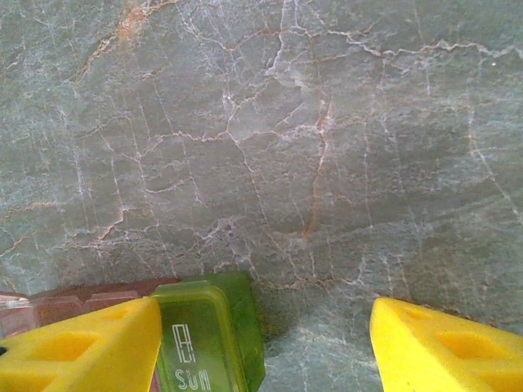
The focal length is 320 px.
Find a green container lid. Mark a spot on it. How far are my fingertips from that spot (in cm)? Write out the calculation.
Where the fingertips would meet: at (266, 313), depth: about 9.3 cm
Green container lid: at (211, 350), depth: about 8.9 cm
Ahead = object depth - fingertip depth = 8.9 - 9.3 = -0.4 cm
Right of the fingertips: about -1.5 cm
Down from the fingertips: about 0.9 cm
Distance = sqrt(ahead^2 + right^2 + down^2) = sqrt((-0.4)^2 + (-1.5)^2 + 0.9^2) = 1.8 cm
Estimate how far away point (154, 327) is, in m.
0.089
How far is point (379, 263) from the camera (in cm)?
9.3
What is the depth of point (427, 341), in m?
0.066
